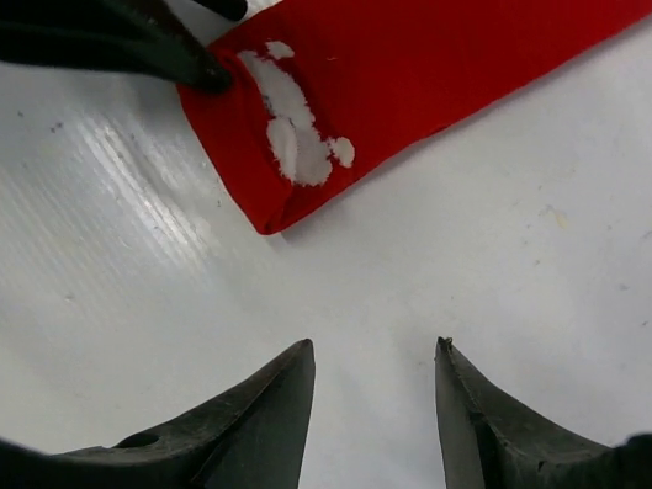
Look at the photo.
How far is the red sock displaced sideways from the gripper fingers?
About 0.4 cm right.
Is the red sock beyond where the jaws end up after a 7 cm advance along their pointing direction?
yes
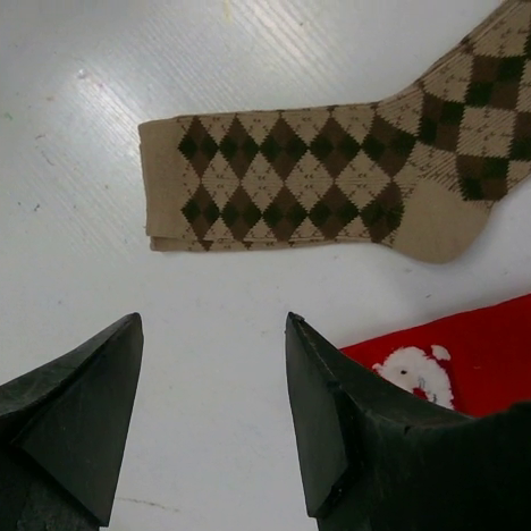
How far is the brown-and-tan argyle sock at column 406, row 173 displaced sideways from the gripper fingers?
About 10.1 cm right.
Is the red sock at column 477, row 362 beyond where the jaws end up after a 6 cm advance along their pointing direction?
no
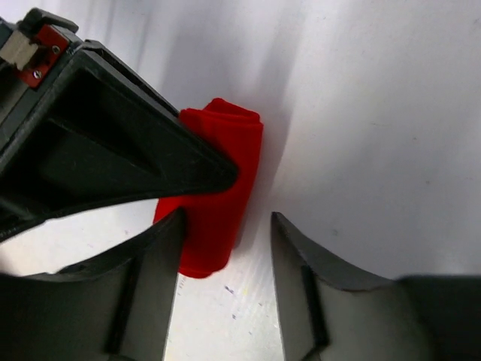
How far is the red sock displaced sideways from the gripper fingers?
About 0.2 cm right.
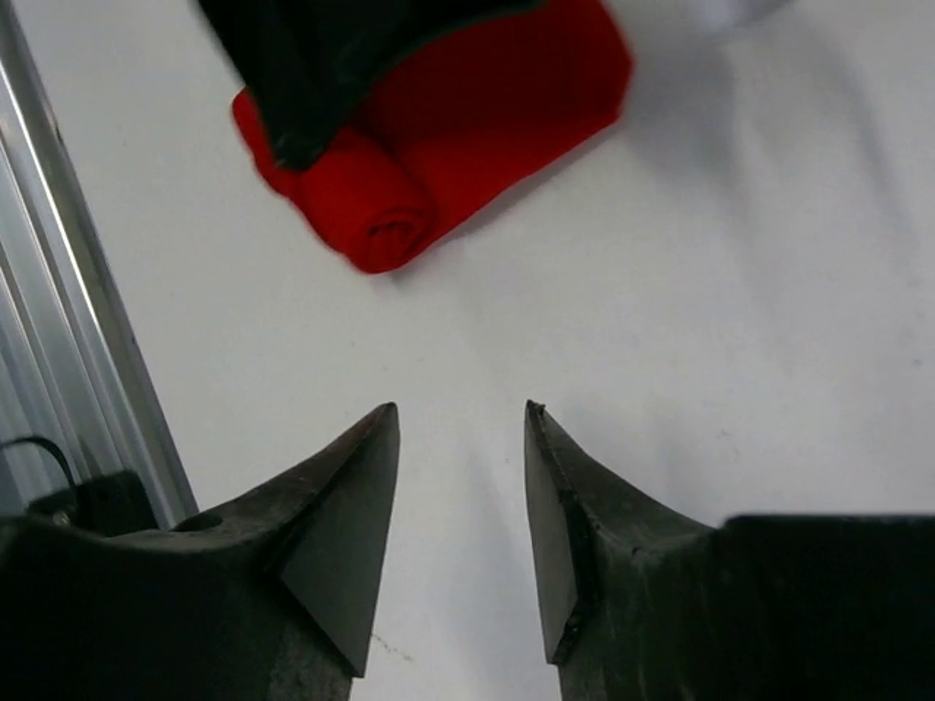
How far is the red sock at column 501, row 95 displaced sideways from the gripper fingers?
About 1.3 cm right.
